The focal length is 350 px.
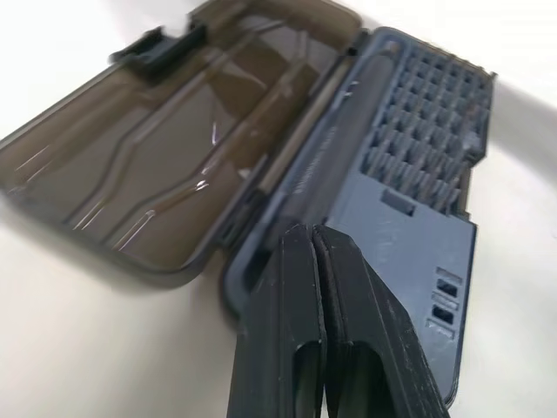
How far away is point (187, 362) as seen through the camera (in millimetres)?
101

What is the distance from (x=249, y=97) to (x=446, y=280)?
0.390 feet

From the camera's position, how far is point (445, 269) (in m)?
0.123

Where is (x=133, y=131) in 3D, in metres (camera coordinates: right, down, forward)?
(-0.060, -0.032, 0.141)

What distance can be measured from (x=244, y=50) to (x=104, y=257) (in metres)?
0.134

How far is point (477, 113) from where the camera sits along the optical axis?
179 millimetres

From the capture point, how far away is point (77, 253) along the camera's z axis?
0.111 meters

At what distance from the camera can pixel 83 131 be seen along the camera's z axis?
0.136 meters

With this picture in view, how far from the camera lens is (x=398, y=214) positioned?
0.132m

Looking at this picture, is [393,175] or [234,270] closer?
[234,270]

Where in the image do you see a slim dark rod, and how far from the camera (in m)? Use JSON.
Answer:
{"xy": [327, 152], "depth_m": 0.139}

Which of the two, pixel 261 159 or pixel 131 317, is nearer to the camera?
pixel 131 317

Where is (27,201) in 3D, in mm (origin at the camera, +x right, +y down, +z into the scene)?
(-86, -3, 116)

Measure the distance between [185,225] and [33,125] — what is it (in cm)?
7.5

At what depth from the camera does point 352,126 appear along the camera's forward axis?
149 mm

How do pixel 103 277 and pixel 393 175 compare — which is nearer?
pixel 103 277

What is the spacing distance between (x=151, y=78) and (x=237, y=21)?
72mm

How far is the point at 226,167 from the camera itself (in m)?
0.141
